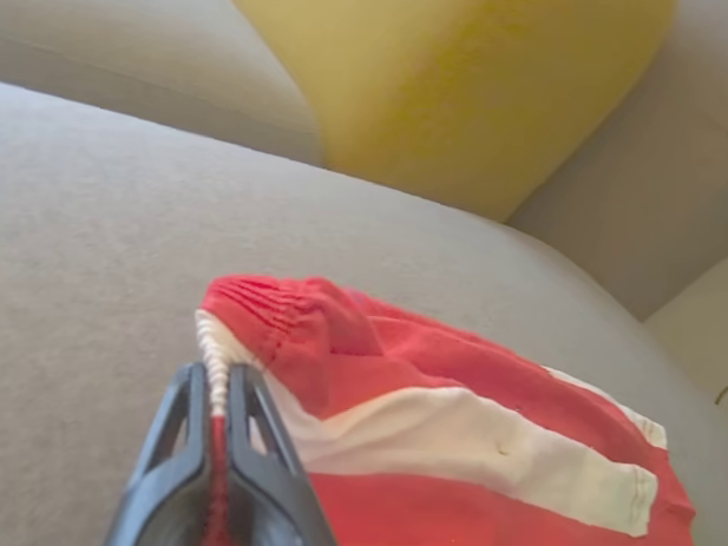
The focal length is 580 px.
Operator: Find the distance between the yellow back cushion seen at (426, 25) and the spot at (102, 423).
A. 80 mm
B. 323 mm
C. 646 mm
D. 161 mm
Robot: C
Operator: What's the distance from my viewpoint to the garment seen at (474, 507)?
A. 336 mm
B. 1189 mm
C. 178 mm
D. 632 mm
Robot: C
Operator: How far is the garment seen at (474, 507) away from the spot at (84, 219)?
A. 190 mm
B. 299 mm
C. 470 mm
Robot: A
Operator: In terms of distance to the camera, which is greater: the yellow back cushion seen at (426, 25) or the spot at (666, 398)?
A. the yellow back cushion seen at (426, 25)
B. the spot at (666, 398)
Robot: A
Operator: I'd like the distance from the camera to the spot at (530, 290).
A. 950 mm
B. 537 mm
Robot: B
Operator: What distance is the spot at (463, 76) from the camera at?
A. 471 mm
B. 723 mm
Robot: B
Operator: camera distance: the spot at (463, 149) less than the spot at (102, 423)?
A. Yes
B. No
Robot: B
